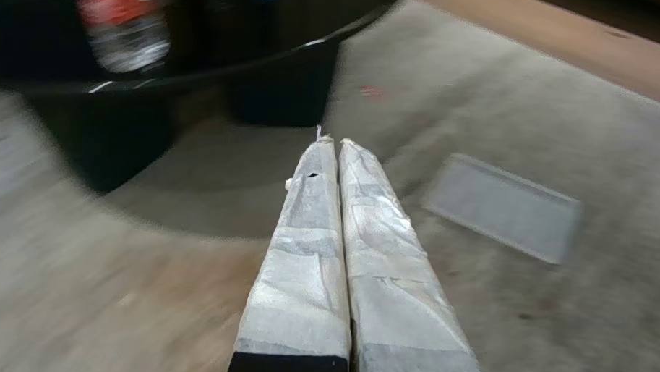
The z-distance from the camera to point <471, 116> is 46.5 inches.
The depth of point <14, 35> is 22.9 inches.
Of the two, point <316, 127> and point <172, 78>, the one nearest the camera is point <172, 78>.
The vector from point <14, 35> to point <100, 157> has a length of 13.3 inches.
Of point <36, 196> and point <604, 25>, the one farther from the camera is point <604, 25>.
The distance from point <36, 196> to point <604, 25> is 66.6 inches.
